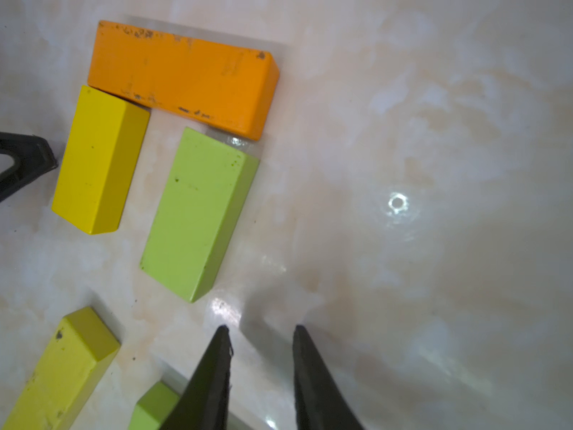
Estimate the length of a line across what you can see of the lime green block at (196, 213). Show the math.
True size ≈ 5.9 cm
Edges: (168, 288), (223, 143)
Size in pixels = √((223 − 168)² + (288 − 143)²) = 155 px
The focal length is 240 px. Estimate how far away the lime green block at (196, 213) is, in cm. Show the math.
Distance from the camera = focal length × true size / size in pixels = 240 × 5.9 / 155 = 9.1 cm
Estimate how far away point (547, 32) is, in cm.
7.3
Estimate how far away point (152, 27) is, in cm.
11.7
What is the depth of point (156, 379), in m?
0.12
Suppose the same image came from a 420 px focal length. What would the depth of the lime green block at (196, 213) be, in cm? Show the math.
Distance from the camera = focal length × true size / size in pixels = 420 × 5.9 / 155 = 16.0 cm
